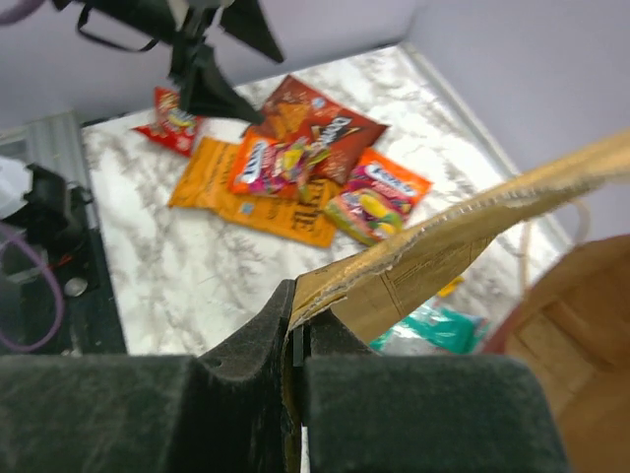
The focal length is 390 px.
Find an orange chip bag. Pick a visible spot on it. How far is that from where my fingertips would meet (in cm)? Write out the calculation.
Where the fingertips would meet: pixel (299, 286), depth ≈ 14.9 cm
Orange chip bag: pixel (375, 204), depth ≈ 64.6 cm
Ahead = object depth − fingertip depth = 64.6 − 14.9 = 49.7 cm
Right of the fingertips ≈ 10.4 cm
Down from the fingertips ≈ -7.4 cm
Distance = √(ahead² + right² + down²) = √(49.7² + 10.4² + (-7.4)²) = 51.3 cm
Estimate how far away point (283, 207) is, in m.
0.67
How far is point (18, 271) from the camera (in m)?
0.60
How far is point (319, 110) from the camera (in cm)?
76.7
